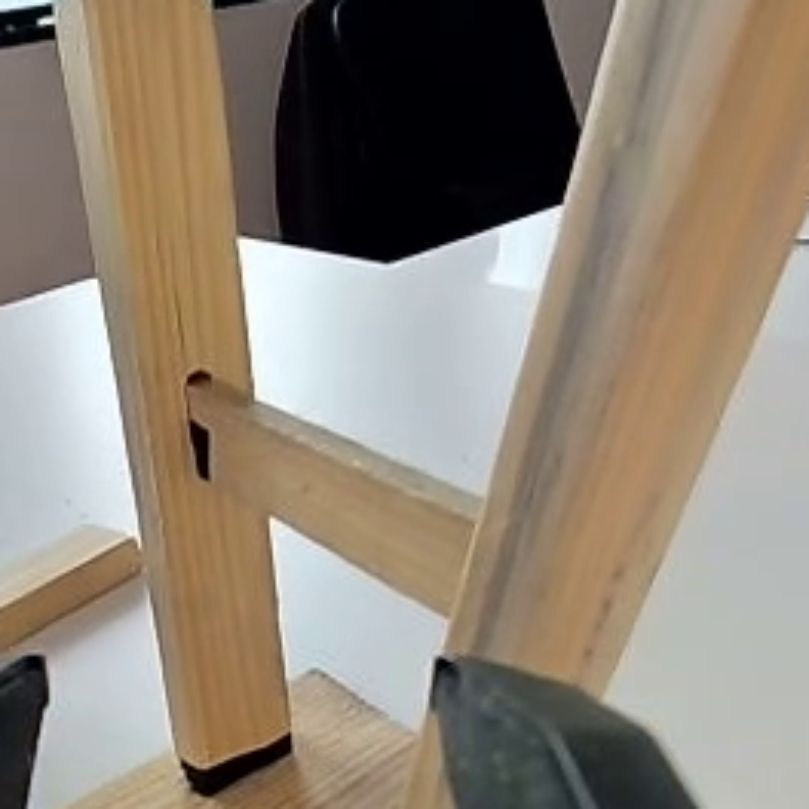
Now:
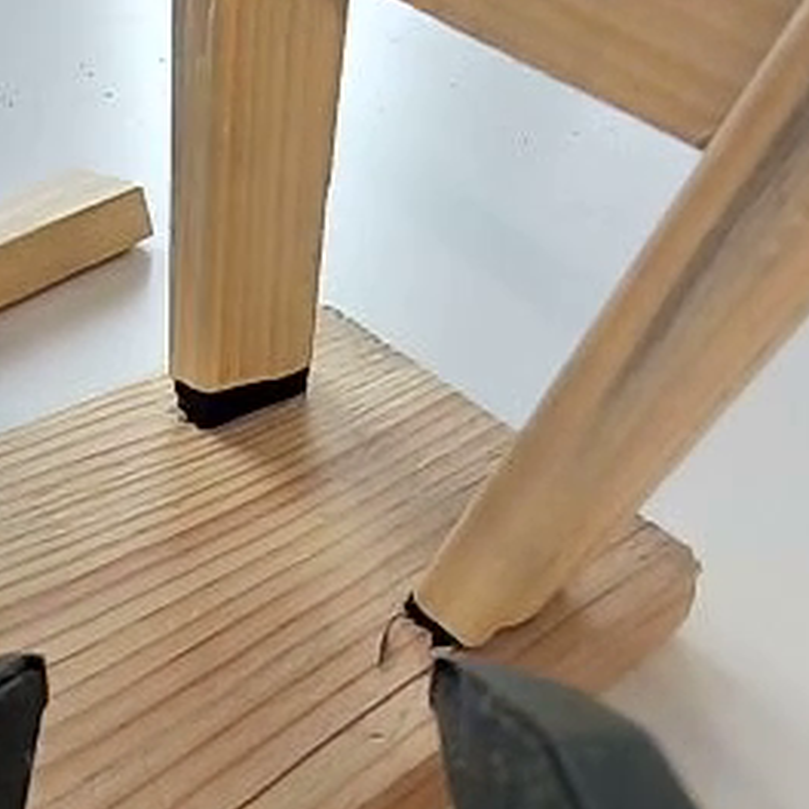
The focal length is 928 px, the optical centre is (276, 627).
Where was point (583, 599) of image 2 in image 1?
out of view
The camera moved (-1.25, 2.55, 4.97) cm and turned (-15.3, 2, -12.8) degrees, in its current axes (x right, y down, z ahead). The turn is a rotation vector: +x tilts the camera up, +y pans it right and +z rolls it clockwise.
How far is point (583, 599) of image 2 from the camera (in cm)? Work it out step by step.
Match in image 1: out of view, so can't triangulate
Depth ≈ 19.4 cm
